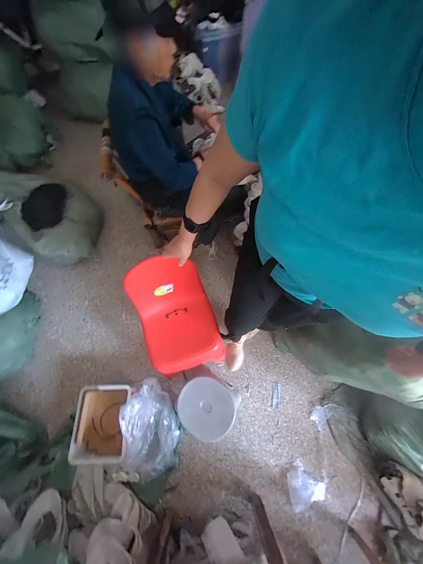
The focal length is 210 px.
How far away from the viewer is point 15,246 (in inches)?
46.82

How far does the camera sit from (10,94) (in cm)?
163.4

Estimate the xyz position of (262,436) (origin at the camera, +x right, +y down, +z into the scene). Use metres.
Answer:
(0.260, 0.793, 1.073)

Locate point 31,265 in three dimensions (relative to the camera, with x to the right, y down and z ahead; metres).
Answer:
(-1.028, -0.093, 1.196)

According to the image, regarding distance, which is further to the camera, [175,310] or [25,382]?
[25,382]

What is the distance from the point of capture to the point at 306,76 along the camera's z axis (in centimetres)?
16.3

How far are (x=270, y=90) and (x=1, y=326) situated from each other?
5.076ft

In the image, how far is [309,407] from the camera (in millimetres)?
1121

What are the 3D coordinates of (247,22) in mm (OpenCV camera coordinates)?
(263, -1919, 1553)

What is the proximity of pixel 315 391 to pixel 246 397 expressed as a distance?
383 mm

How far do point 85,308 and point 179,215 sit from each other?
33.41 inches

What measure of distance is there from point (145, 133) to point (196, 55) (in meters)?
1.730

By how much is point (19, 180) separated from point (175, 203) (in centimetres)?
108.1

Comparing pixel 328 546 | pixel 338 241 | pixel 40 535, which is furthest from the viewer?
pixel 328 546

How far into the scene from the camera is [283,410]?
1.119 metres

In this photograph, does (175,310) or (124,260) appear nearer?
(175,310)

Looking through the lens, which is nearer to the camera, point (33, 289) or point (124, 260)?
point (33, 289)

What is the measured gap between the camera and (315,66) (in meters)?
0.158

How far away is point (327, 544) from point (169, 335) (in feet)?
3.704

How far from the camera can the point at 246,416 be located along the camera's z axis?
110.5cm

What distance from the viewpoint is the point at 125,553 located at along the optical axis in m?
0.745

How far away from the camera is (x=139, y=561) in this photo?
0.732m

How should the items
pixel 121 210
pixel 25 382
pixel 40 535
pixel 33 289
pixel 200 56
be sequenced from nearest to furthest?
pixel 40 535 < pixel 25 382 < pixel 33 289 < pixel 121 210 < pixel 200 56
